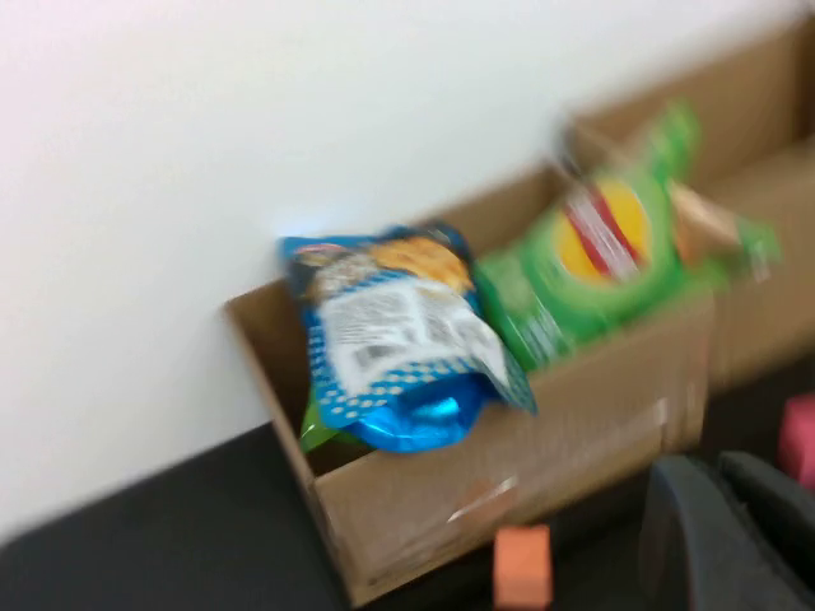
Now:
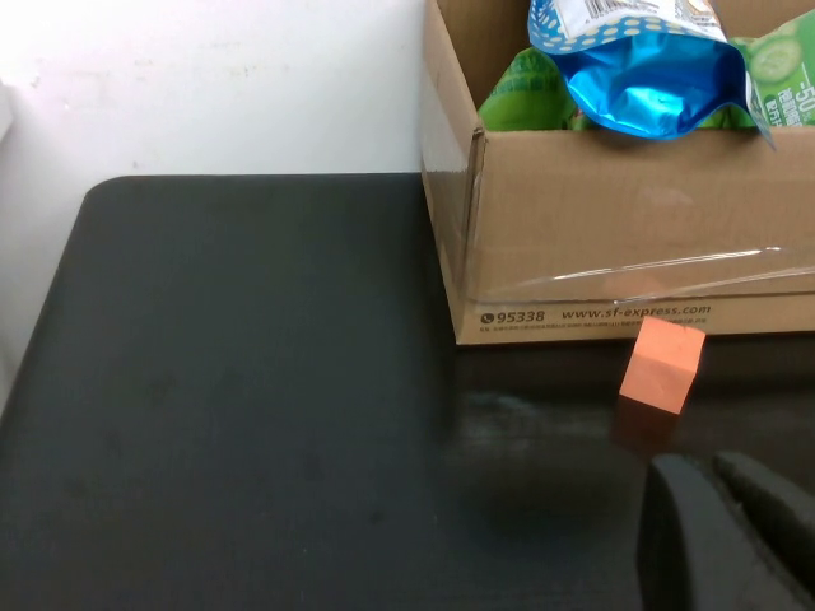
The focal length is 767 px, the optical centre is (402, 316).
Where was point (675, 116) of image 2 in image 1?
[455, 414]
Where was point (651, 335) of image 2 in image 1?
[505, 553]
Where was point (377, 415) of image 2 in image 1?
out of view
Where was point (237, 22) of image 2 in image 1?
[66, 380]
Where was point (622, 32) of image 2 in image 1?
[388, 392]
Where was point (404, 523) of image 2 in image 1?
out of view
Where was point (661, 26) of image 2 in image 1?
[415, 374]
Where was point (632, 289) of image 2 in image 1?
[478, 516]
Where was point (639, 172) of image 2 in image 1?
[445, 453]
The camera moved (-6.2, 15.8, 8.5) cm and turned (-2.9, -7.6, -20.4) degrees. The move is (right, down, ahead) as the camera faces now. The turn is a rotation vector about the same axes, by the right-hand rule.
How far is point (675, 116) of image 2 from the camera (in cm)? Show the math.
Same point in image 1: (455, 414)
Lens distortion: small
Without the rotation = (455, 414) rotated by (2.9, 7.6, 20.4) degrees = (525, 407)
Shift in y = 407 - 116 = 291 px
Pixels from centre = 407 - 316 = 91 px
Depth = (focal length * move down - pixels from centre * move ahead) / shift = (767 * 15.8 - 91 * 8.5) / 291 = (12118.6 - 773.5) / 291 = 11345.1 / 291 = 39.0 cm
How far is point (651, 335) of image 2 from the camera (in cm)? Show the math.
Same point in image 1: (505, 553)
Lens distortion: small
Without the rotation = (505, 553) rotated by (2.9, 7.6, 20.4) degrees = (523, 555)
Shift in y = 555 - 335 = 220 px
Pixels from centre = 555 - 316 = 239 px
Depth = (focal length * move down - pixels from centre * move ahead) / shift = (767 * 15.8 - 239 * 8.5) / 220 = (12118.6 - 2031.5) / 220 = 10087.1 / 220 = 45.9 cm
